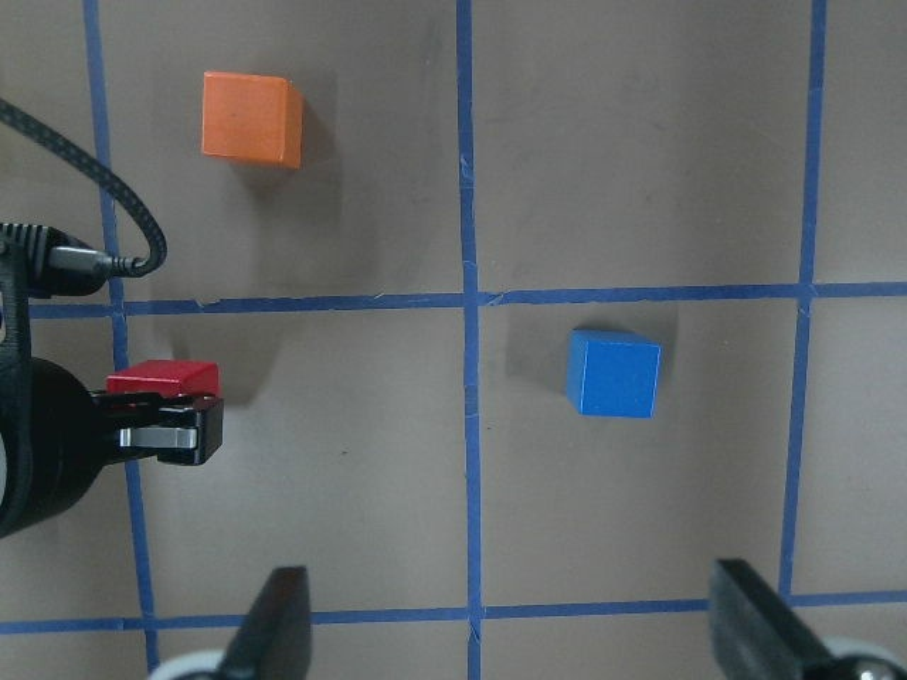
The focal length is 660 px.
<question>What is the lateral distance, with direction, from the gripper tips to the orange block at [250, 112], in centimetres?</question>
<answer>left by 13.6 cm</answer>
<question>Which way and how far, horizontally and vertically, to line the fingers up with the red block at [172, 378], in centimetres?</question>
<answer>left by 18.6 cm; up by 1.2 cm</answer>
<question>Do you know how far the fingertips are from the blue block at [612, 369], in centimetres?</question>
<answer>28.1 cm</answer>
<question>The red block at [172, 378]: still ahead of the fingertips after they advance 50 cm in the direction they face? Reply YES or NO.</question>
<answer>NO</answer>
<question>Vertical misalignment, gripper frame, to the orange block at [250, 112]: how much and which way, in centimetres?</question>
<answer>up by 17.2 cm</answer>
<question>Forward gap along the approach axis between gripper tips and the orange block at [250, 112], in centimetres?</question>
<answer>24.7 cm</answer>
